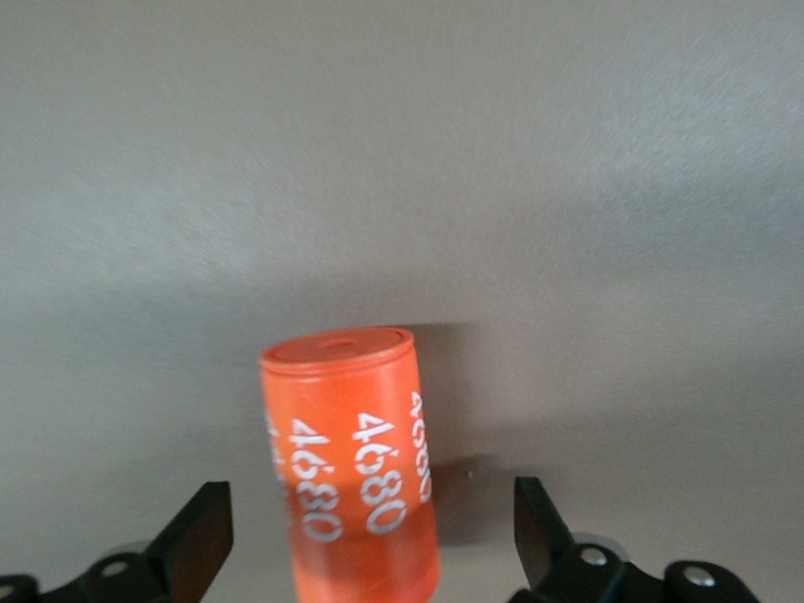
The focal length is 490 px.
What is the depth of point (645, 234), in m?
0.151
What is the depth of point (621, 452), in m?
0.162
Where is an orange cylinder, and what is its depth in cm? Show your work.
Position in the image: (344, 413)
Edge pixels: (279, 479), (428, 460)
Size in the image = √((428 − 279)² + (479 − 460)²) = 150 px
Actual size ≈ 4.3 cm
Depth = focal length × actual size / size in the image = 490 × 4.3 / 150 = 14.0 cm
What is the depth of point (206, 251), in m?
0.168
